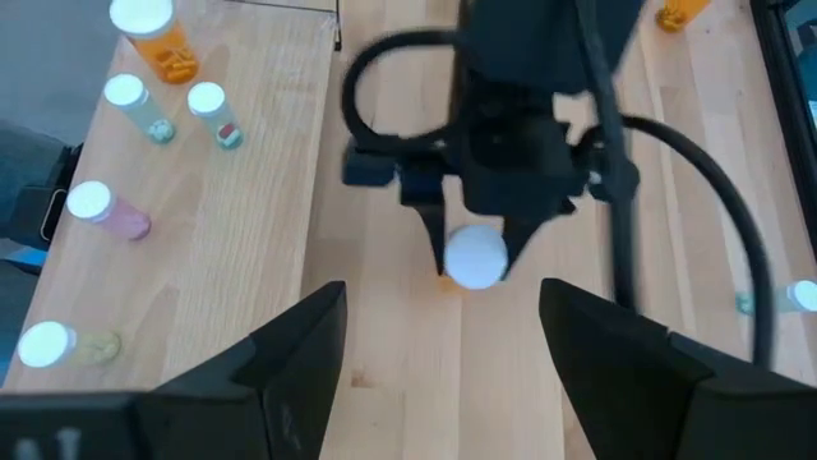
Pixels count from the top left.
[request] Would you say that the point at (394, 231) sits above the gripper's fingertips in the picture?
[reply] Yes.
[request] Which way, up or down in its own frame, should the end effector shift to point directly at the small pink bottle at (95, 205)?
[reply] Go down.
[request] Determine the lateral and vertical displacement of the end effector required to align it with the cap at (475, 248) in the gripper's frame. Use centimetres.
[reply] Aligning the claw with the cap at (475, 248) in the gripper's own frame takes 3.5 centimetres to the right and 5.9 centimetres down.
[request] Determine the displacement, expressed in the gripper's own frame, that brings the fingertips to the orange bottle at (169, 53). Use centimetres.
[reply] It's 21.3 centimetres to the left, 7.1 centimetres up and 27.6 centimetres forward in the gripper's frame.
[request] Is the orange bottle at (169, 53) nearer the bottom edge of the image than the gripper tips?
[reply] No.
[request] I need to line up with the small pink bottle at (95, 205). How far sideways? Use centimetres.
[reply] Estimate: 22.0 centimetres to the left.
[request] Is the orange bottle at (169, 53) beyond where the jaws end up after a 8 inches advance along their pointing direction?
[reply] Yes.
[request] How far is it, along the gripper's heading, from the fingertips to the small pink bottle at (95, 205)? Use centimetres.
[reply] Approx. 16.3 centimetres.
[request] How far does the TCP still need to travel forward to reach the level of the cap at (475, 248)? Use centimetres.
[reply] 16.8 centimetres in the pointing direction.
